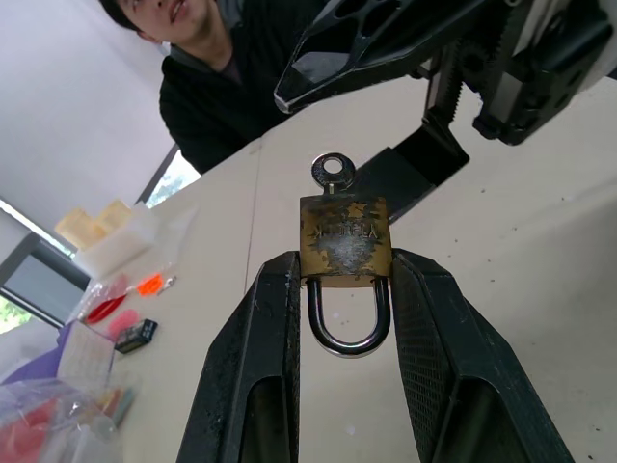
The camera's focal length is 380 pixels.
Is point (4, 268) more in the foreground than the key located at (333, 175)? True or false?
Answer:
False
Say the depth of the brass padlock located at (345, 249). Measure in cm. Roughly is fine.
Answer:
10 cm
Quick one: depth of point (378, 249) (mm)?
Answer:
98 mm
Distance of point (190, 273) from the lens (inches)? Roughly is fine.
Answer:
18 in
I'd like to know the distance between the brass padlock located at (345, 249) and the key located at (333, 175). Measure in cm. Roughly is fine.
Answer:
3 cm
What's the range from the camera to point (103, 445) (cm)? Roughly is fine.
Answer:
29 cm
